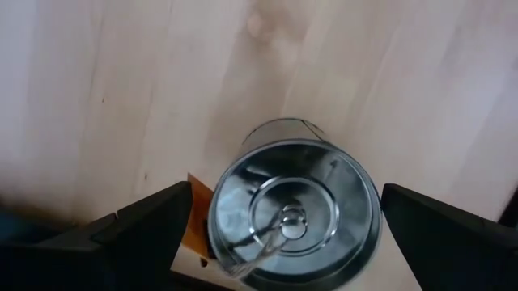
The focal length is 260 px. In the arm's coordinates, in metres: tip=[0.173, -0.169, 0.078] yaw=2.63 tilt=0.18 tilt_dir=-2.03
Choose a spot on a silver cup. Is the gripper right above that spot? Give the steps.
Silver cup: at (293, 212)
Spot straight below the gripper: (285, 191)
Error right in the picture ≈ 0.003 m
Error up in the picture ≈ -0.010 m
Picture right, in the arm's axes = (cos(yaw), sin(yaw)) = (cos(2.63), sin(2.63)) = (-0.872, 0.490)
Picture up, in the arm's axes = (-sin(yaw), cos(yaw)) = (-0.490, -0.872)
Move = error right * picture right + error up * picture up = 0.003 * (-0.872, 0.490) + (-0.010) * (-0.490, -0.872) = (0.002, 0.010) m
Target = tip + move = (0.173, -0.169) + (0.002, 0.010) = (0.175, -0.159) m
Length of the move = sqrt(0.002^2 + 0.010^2) = 0.010 m
Lined up (within 0.02 m)? 0.010 < 0.02, so yes
